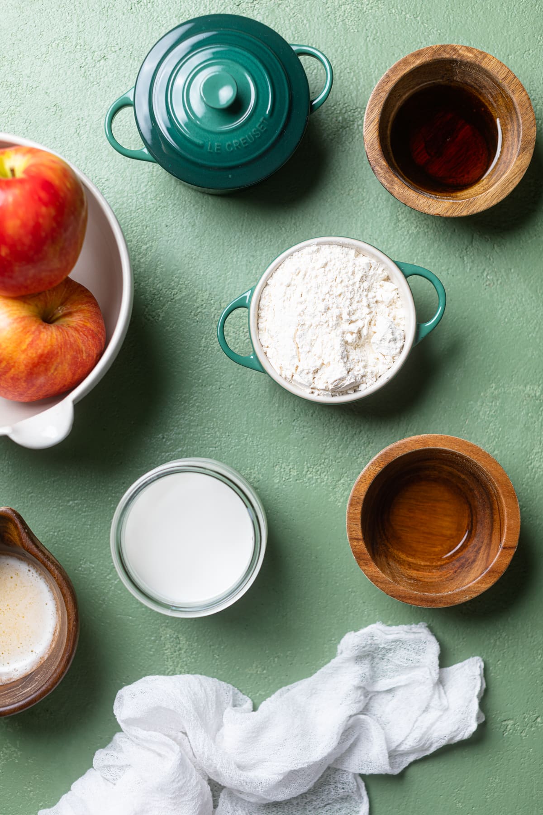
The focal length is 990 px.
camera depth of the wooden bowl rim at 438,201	58 centimetres
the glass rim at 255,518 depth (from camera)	59 centimetres
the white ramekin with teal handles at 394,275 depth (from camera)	58 centimetres
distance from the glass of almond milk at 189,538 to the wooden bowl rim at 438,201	25 centimetres
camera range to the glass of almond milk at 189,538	59 centimetres
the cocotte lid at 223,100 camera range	57 centimetres
